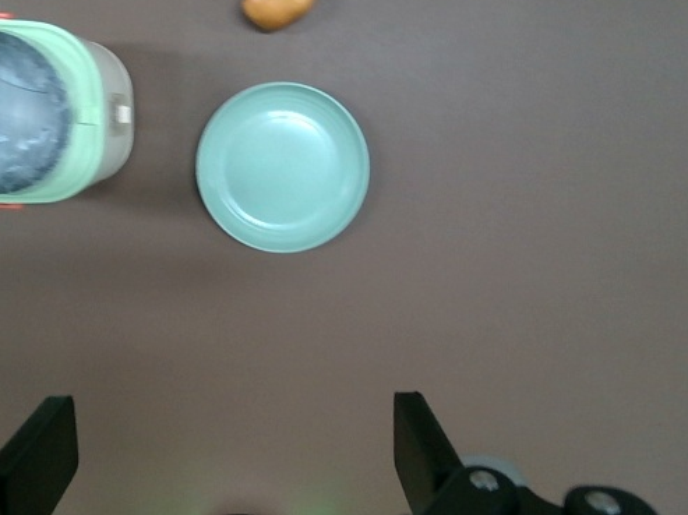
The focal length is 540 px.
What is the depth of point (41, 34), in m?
0.456
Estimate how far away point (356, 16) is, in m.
0.616
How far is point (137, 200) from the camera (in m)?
0.658
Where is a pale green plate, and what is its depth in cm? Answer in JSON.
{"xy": [282, 154], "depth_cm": 63.7}
